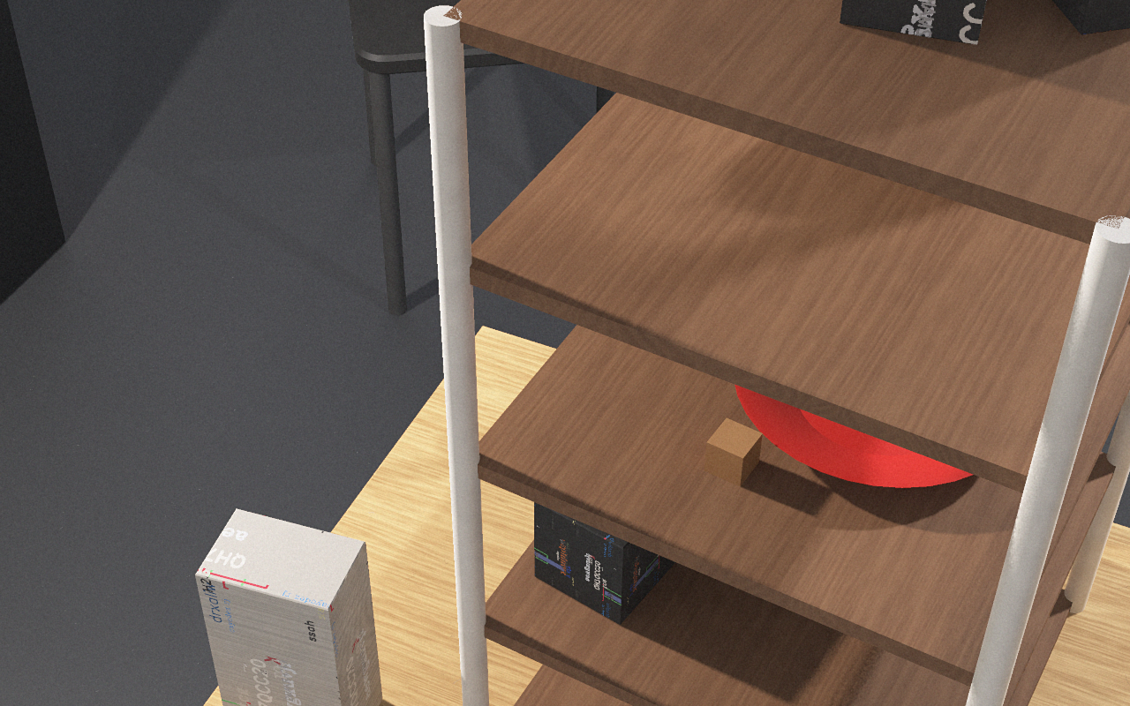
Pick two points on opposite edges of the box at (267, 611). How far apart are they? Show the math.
True size: about 10.9 cm
Opposite edges: (204, 618), (372, 600)
Size in the image = sqrt((372 - 204)^2 + (618 - 600)^2) = 169 px
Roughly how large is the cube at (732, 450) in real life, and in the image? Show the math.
True size: about 3.2 cm
Opposite edges: (721, 478), (744, 425)
Size in the image = sqrt((744 - 721)^2 + (478 - 425)^2) = 58 px
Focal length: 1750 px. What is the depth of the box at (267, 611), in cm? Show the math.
Distance from the camera = focal length * true size / size in the image = 1750 * 10.9 / 169 = 112.9 cm
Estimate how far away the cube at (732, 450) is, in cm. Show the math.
Distance from the camera = focal length * true size / size in the image = 1750 * 3.2 / 58 = 96.6 cm
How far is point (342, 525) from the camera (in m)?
1.365
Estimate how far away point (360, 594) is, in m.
1.143
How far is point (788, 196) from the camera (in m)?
0.941
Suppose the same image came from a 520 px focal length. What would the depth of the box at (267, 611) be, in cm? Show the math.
Distance from the camera = focal length * true size / size in the image = 520 * 10.9 / 169 = 33.5 cm
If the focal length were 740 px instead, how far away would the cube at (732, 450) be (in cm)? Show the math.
Distance from the camera = focal length * true size / size in the image = 740 * 3.2 / 58 = 40.8 cm
